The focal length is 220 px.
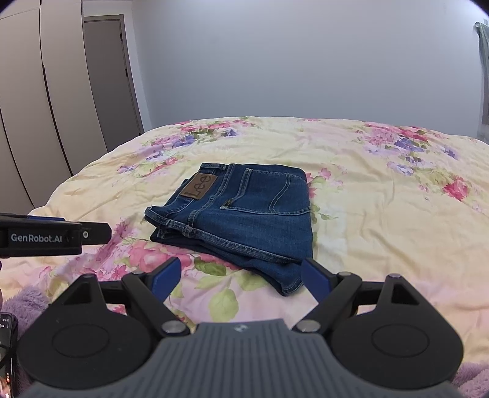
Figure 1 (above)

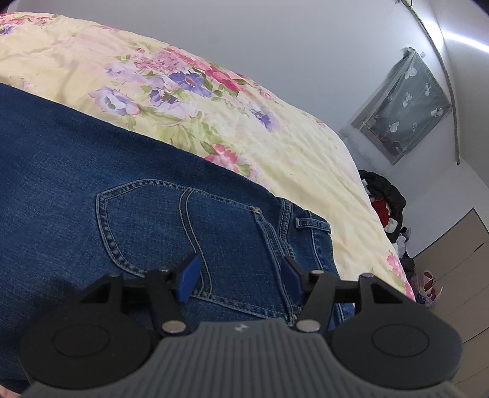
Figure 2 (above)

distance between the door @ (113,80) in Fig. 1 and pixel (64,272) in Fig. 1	2.75 meters
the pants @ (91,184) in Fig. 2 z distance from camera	0.17 meters
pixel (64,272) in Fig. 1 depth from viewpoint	0.28 meters
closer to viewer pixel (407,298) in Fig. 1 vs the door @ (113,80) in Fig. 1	Pixel (407,298) in Fig. 1
